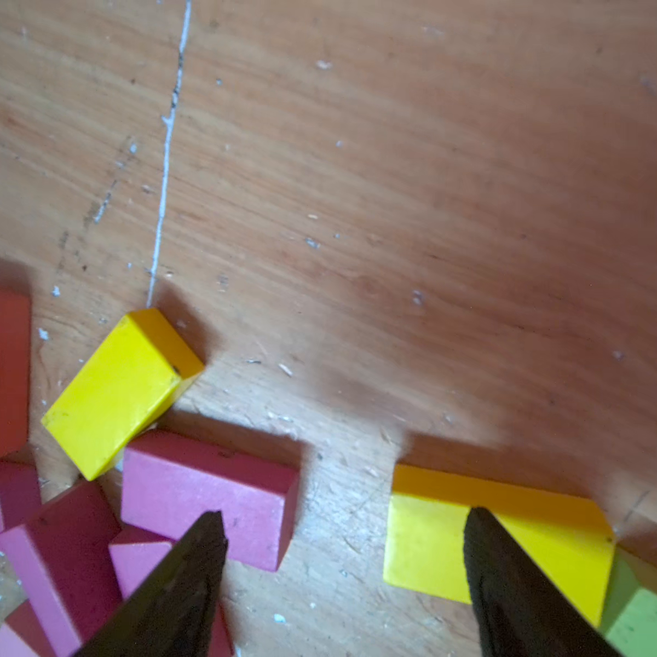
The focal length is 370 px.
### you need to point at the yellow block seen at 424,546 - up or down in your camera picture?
Down

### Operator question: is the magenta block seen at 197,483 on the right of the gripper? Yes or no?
No

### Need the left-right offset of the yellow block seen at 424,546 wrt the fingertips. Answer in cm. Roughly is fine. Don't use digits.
Right two centimetres

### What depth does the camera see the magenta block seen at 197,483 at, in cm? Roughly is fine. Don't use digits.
Thirteen centimetres

